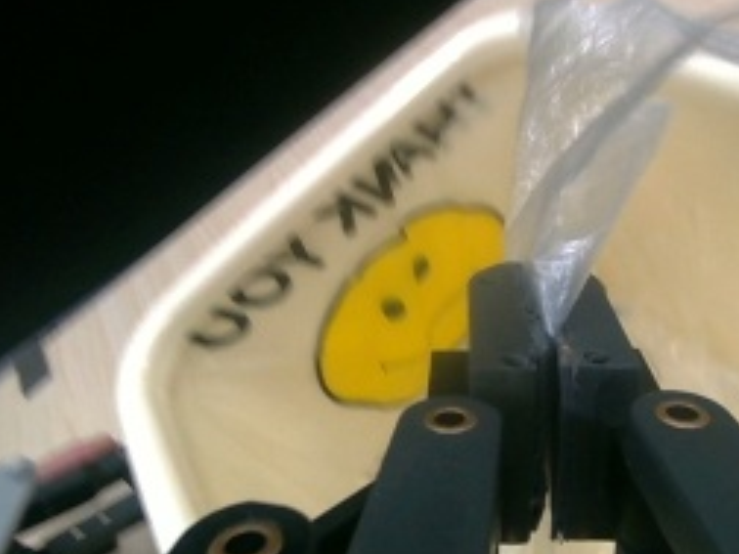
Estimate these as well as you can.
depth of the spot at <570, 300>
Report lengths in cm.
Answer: 9
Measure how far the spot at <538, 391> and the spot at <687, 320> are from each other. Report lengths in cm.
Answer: 18
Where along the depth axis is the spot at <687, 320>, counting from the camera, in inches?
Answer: 9
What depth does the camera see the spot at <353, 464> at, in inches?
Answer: 9
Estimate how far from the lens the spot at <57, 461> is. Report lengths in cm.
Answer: 28
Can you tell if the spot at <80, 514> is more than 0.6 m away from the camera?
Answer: nope
